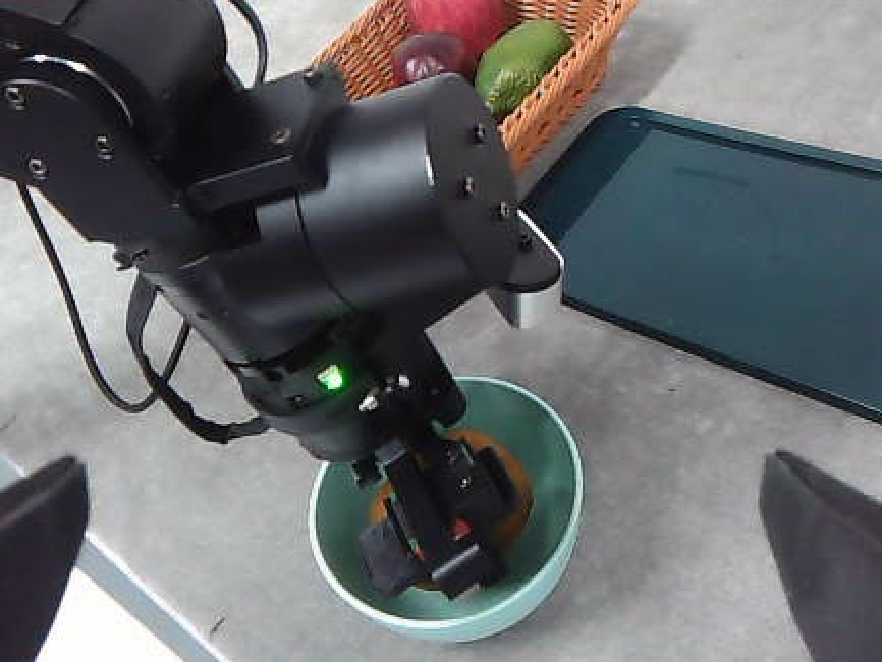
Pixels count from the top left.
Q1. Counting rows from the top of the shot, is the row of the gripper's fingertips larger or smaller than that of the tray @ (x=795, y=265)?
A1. Larger.

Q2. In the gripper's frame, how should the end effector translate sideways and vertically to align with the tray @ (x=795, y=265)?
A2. 196 mm to the right, 106 mm down.

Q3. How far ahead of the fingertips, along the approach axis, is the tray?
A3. Around 349 mm.

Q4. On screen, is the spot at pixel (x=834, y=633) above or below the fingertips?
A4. Below.

